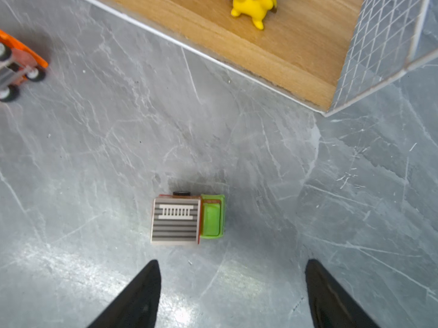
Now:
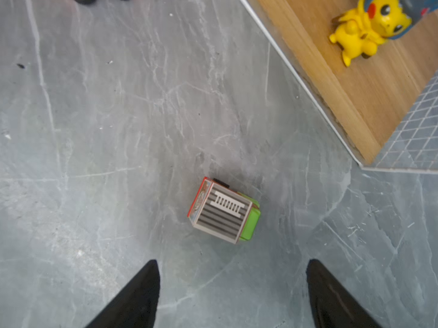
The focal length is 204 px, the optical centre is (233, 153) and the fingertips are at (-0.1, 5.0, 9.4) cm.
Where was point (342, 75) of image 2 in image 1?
[262, 39]
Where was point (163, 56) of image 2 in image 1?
[90, 108]
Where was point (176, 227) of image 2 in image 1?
[158, 249]
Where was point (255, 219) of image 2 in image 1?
[215, 213]
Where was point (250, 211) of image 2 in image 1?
[202, 209]
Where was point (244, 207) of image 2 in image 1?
[194, 208]
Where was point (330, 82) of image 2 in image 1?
[251, 52]
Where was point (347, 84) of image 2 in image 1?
[271, 45]
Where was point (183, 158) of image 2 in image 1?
[141, 186]
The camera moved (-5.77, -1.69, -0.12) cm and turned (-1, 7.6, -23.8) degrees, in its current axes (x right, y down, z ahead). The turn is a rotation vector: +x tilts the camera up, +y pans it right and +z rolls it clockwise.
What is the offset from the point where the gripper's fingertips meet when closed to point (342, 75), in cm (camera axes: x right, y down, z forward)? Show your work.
Match in image 1: (262, 39)
Lens distortion: small
With the camera's turn undone = (262, 39) rotated by (1, -7.6, 23.8) degrees = (279, 53)
Disparity in x = 279 - 342 = -63 px
Pixels from centre = 279 - 233 = 46 px
Depth = (focal length * move right - pixels from centre * move ahead) / disparity = (204 * (-5.77) - 46 * (-0.12)) / (-63) = (-1177.08 - (-5.52)) / (-63) = -1171.56 / (-63) = 18.6 cm
Right of the camera: about 10.0 cm
Down from the camera: about -6.7 cm
Offset = (right, down, depth) - fingertips = (10.0, -6.7, 18.6) - (-0.1, 5.0, 9.4) = (10.1, -11.7, 9.2) cm
Is that point where the fingertips would close? no
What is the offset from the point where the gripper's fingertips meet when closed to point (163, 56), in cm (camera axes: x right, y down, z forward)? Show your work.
Match in image 1: (90, 108)
Lens distortion: small
With the camera's turn undone = (90, 108) rotated by (1, -7.6, 23.8) degrees = (81, 34)
Disparity in x = 81 - 163 = -82 px
Pixels from centre = 81 - 233 = -152 px
Depth = (focal length * move right - pixels from centre * move ahead) / disparity = (204 * (-5.77) - (-152) * (-0.12)) / (-82) = (-1177.08 - 18.24) / (-82) = -1195.32 / (-82) = 14.6 cm
Right of the camera: about -5.0 cm
Down from the camera: about -6.5 cm
Offset = (right, down, depth) - fingertips = (-5.0, -6.5, 14.6) - (-0.1, 5.0, 9.4) = (-4.9, -11.5, 5.2) cm
Is that point where the fingertips would close? no
